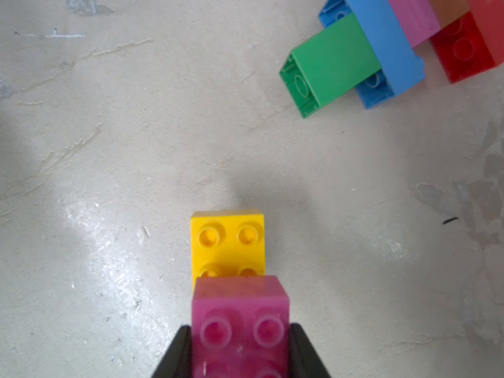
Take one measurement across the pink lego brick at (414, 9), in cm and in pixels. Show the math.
Actual size: about 1.9 cm
Endpoints: (397, 18), (429, 2)
Apparent size = sqrt((429 - 397)^2 + (18 - 2)^2) = 36 px
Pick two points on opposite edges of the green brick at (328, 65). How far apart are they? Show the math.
Actual size: about 3.2 cm
Endpoints: (311, 38), (345, 92)
Apparent size = sqrt((345 - 311)^2 + (92 - 38)^2) = 64 px
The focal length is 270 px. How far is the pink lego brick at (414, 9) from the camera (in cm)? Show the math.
Distance from the camera = focal length * actual size / apparent size = 270 * 1.9 / 36 = 14.2 cm
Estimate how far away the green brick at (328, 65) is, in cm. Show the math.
Distance from the camera = focal length * actual size / apparent size = 270 * 3.2 / 64 = 13.5 cm
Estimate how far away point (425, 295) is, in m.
0.188
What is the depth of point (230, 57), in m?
0.171
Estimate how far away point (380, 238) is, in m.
0.184
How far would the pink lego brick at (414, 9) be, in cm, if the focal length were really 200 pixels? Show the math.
Distance from the camera = focal length * actual size / apparent size = 200 * 1.9 / 36 = 10.6 cm
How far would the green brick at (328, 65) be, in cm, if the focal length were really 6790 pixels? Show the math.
Distance from the camera = focal length * actual size / apparent size = 6790 * 3.2 / 64 = 339.5 cm
